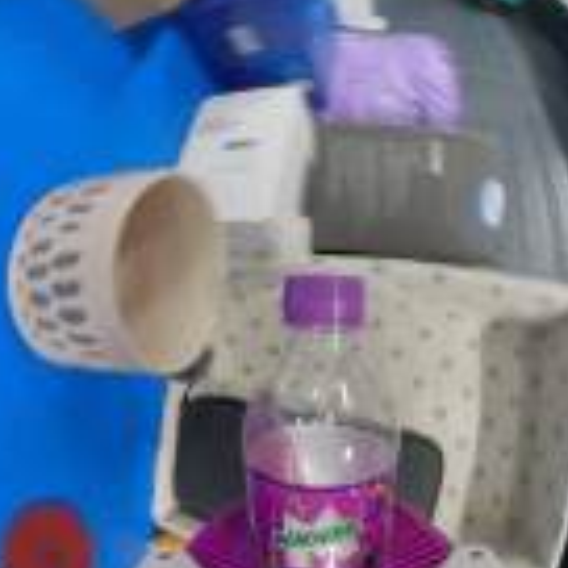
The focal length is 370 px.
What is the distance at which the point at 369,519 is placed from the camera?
0.089 meters

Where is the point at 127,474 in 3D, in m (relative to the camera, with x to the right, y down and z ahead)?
(-0.125, 0.139, 0.235)

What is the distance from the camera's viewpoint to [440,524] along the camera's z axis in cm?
25.3

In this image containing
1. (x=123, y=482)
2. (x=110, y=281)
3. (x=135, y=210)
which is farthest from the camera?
(x=123, y=482)

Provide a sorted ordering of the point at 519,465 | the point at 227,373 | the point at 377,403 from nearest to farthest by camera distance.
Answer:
the point at 377,403 → the point at 519,465 → the point at 227,373

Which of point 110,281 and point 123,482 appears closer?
point 110,281

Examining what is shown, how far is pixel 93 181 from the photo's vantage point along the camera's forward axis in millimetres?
153

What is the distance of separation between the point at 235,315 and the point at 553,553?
1.226 feet

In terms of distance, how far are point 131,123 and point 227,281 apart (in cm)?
17.2

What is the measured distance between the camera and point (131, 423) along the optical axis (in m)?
0.249

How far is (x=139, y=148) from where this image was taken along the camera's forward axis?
0.810 feet

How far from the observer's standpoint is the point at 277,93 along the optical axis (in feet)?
0.973

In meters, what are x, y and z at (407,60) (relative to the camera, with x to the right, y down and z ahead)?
(0.140, -0.286, 0.369)

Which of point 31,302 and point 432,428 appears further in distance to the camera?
point 432,428

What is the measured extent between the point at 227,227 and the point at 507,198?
512mm

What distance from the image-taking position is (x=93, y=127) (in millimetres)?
198

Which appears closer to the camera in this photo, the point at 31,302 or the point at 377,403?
the point at 377,403

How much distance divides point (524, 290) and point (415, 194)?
14.0 cm

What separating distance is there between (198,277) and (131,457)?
156 mm

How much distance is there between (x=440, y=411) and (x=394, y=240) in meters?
0.167

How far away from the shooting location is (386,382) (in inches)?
12.43

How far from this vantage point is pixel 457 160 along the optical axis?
1.030 ft

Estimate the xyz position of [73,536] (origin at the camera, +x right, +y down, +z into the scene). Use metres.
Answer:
(-0.146, 0.155, 0.165)
